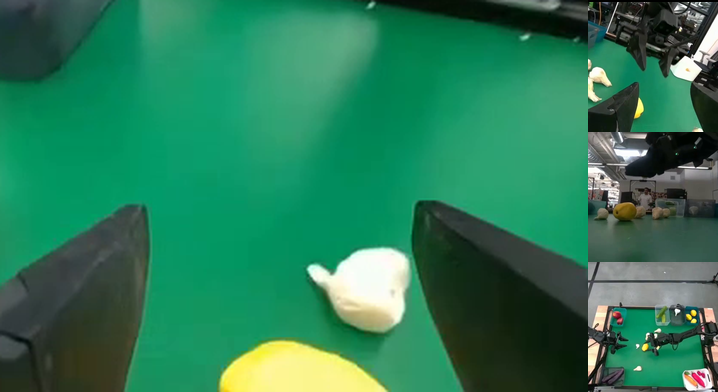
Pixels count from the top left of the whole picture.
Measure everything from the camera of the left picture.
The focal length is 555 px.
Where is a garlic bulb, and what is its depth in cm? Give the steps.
Position in the image: (368, 292)
Endpoints: (354, 253), (379, 333)
Apparent size = √((379 − 354)² + (333 − 253)²) = 84 px
True size ≈ 3.4 cm
Depth = focal length × true size / apparent size = 555 × 3.4 / 84 = 22.5 cm
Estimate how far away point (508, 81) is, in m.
0.380
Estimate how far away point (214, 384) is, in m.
0.222
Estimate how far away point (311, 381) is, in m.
0.175
